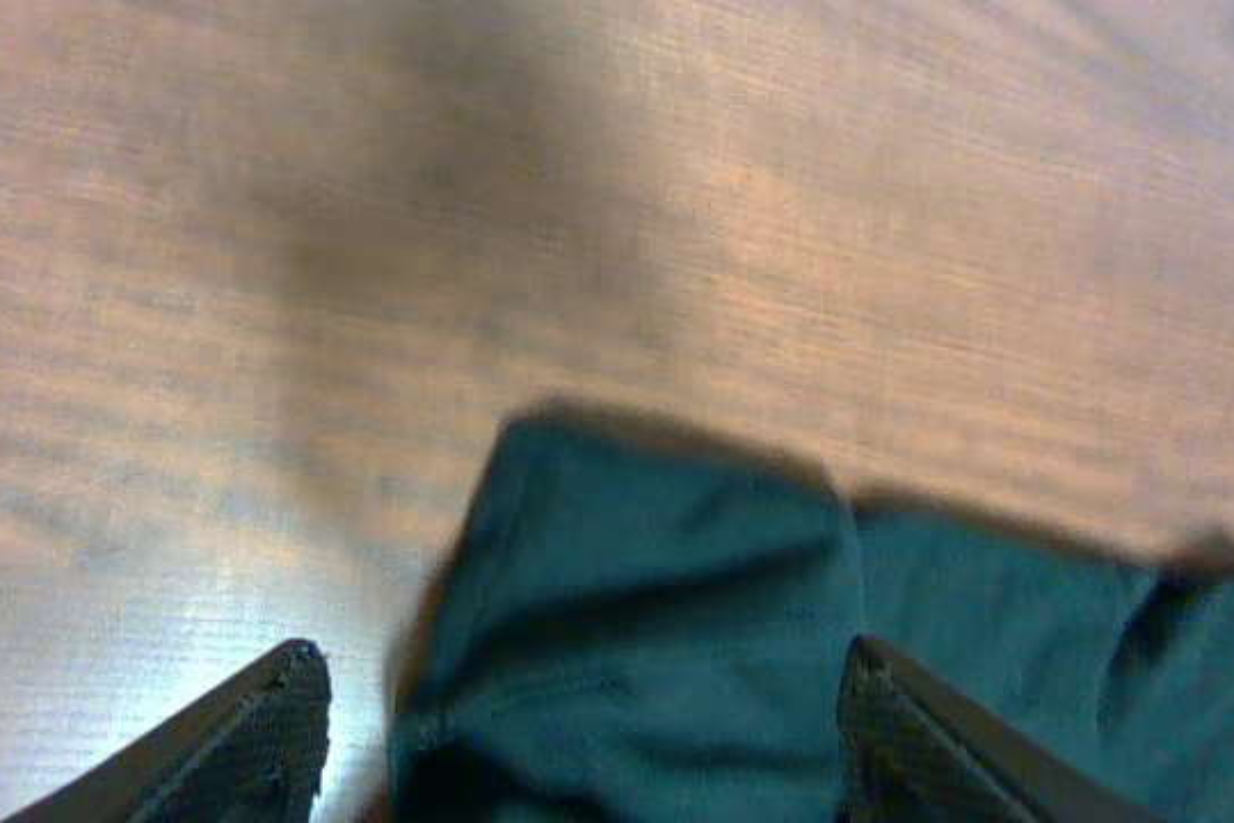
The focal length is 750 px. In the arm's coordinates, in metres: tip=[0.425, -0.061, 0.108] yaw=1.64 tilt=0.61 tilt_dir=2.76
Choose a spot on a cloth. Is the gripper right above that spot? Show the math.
Cloth: at (668, 584)
Spot straight below the gripper: (443, 567)
Offset right in the picture ~ 0.065 m
Offset up in the picture ~ -0.004 m
Picture right, in the arm's axes = (cos(yaw), sin(yaw)) = (cos(1.64), sin(1.64)) = (-0.069, 0.998)
Picture up, in the arm's axes = (-sin(yaw), cos(yaw)) = (-0.998, -0.069)
Move = offset right * picture right + offset up * picture up = 0.065 * (-0.069, 0.998) + (-0.004) * (-0.998, -0.069) = (0.000, 0.065) m
Goal = tip + move = (0.425, -0.061) + (0.000, 0.065) = (0.425, 0.004) m
Length of the move = sqrt(0.000**2 + 0.065**2) = 0.065 m
Lined up (within 0.02 m)? 0.065 >= 0.02, so no
